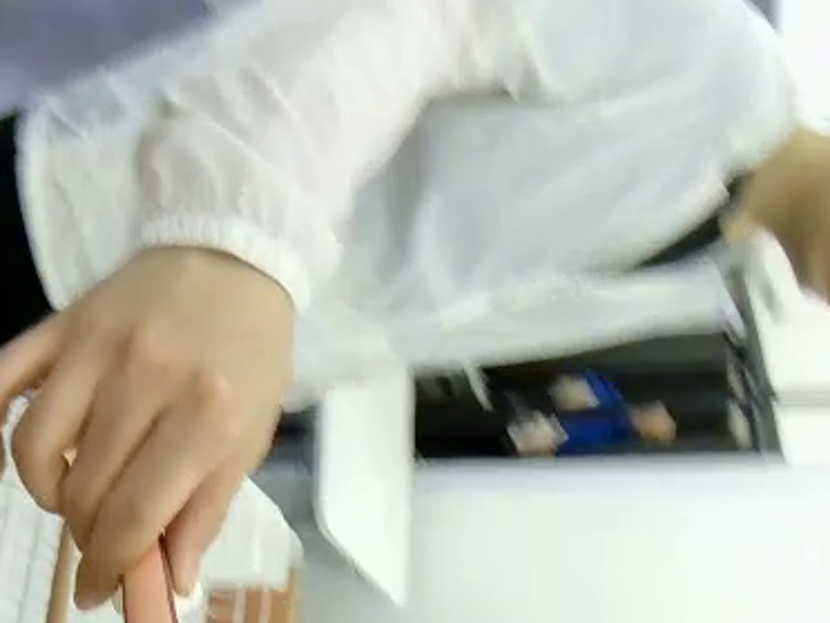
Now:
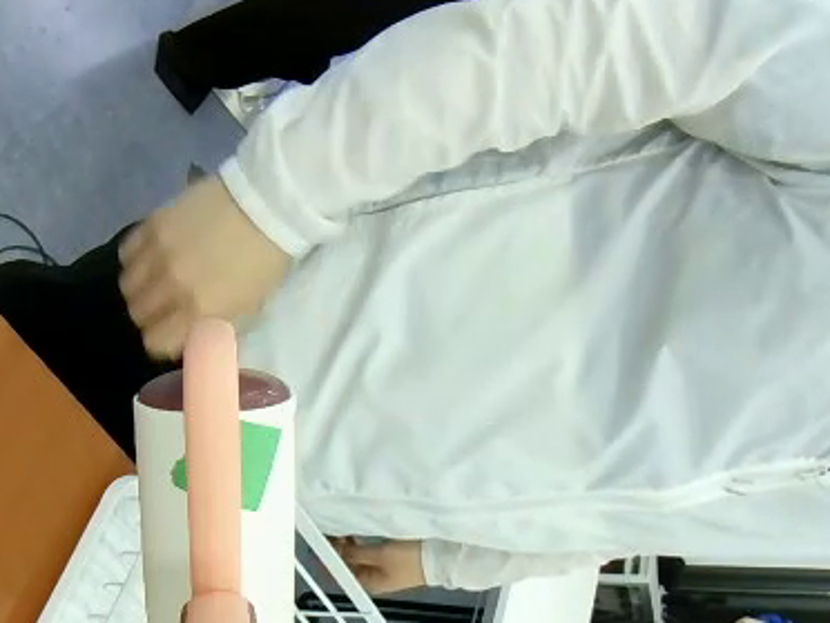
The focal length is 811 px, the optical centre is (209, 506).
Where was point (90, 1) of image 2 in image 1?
out of view
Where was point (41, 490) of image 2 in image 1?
out of view
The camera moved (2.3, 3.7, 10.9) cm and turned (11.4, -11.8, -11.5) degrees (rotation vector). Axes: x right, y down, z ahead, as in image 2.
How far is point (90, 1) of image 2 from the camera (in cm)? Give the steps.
In image 1: out of view, so can't triangulate
Depth by eye ≈ 154.3 cm
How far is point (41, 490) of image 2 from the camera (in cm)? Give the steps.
In image 1: out of view, so can't triangulate
Depth by eye ≈ 52.2 cm
